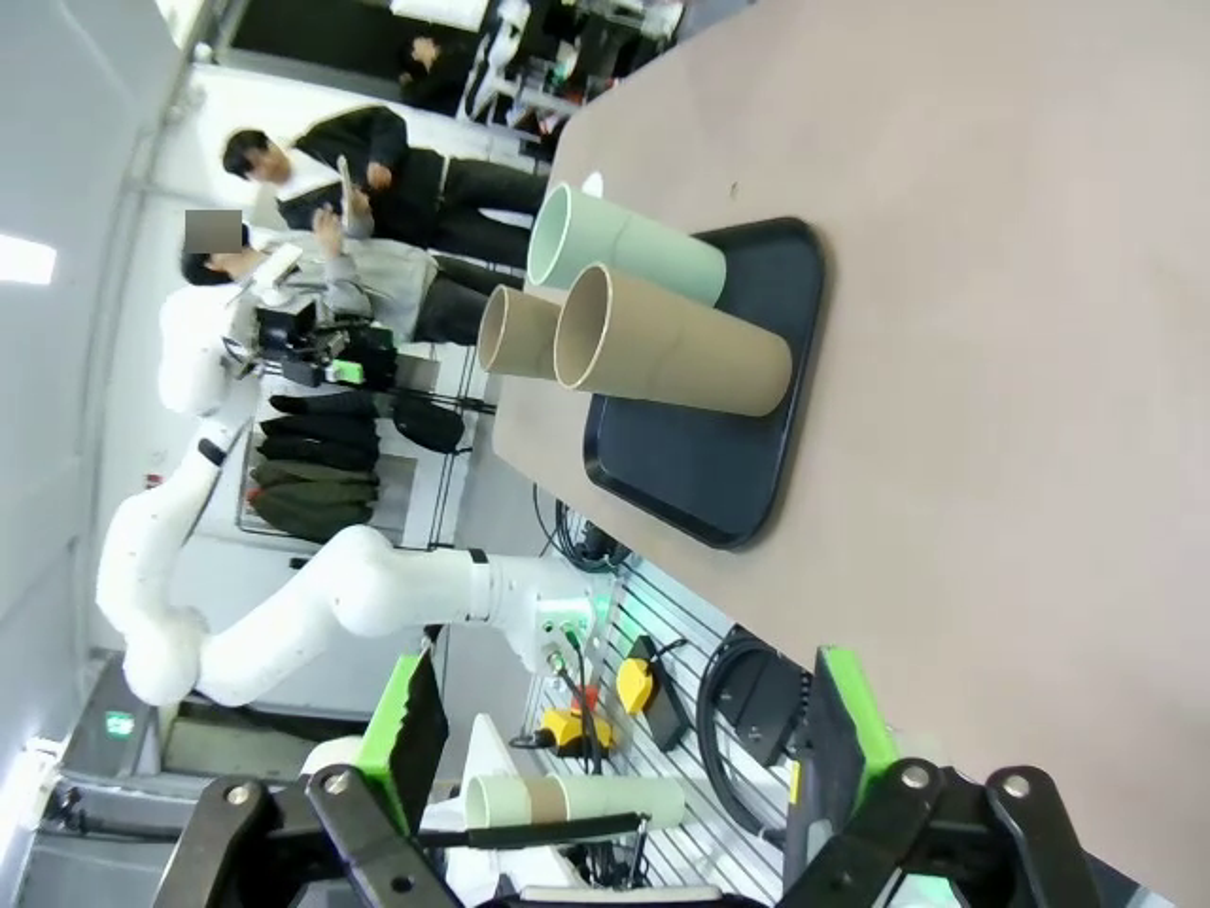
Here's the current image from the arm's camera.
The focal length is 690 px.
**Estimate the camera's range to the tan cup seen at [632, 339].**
About 0.420 metres.

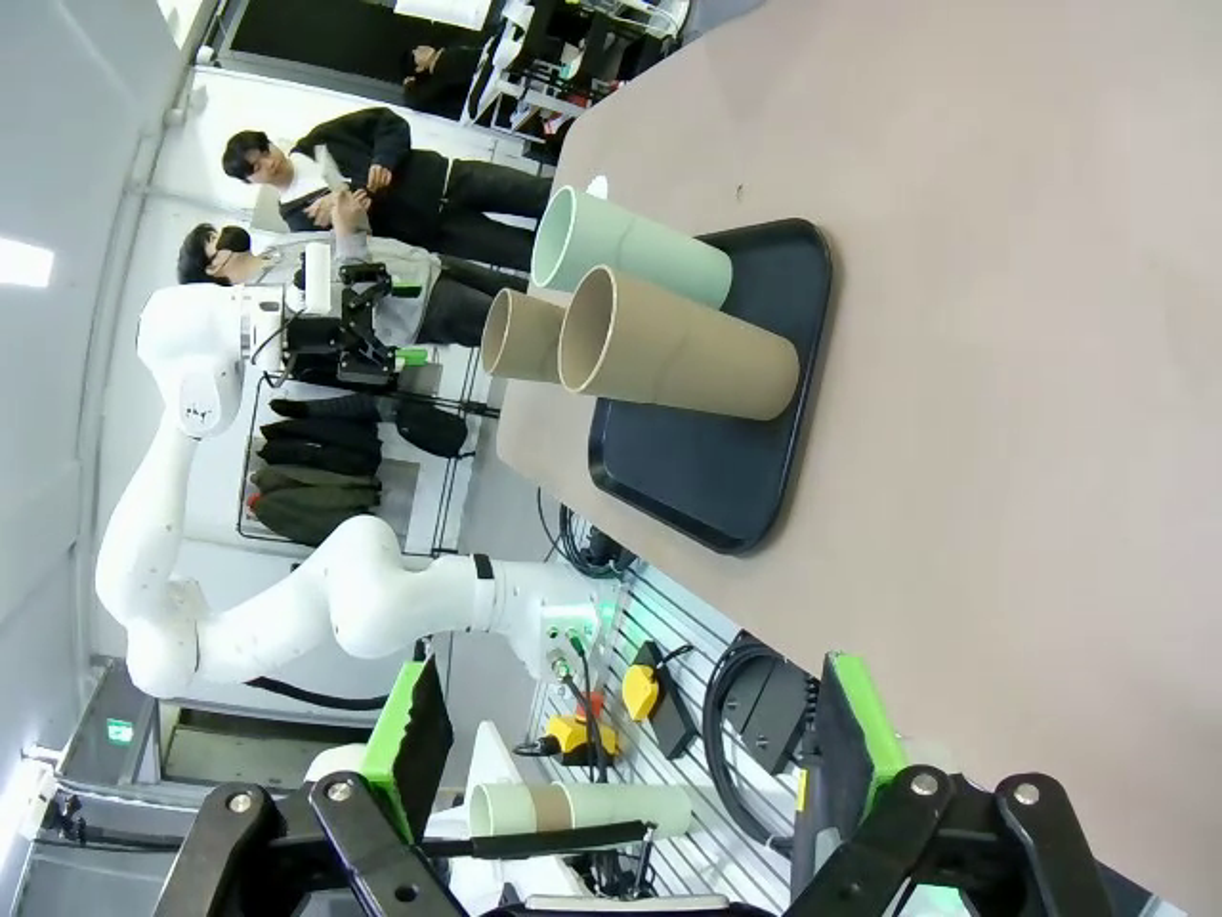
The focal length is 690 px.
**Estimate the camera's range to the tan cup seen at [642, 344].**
About 0.422 metres.

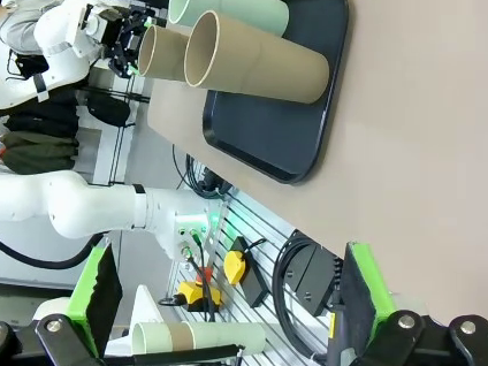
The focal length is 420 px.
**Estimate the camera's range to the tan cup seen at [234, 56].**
About 0.423 metres.

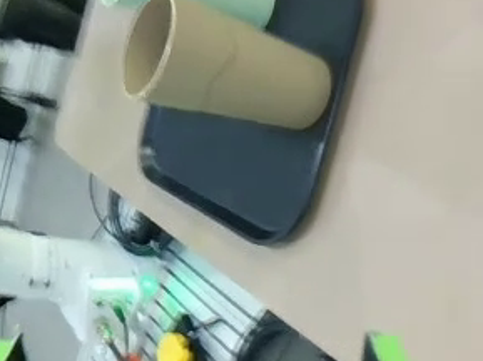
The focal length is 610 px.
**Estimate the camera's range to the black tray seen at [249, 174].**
About 0.572 metres.

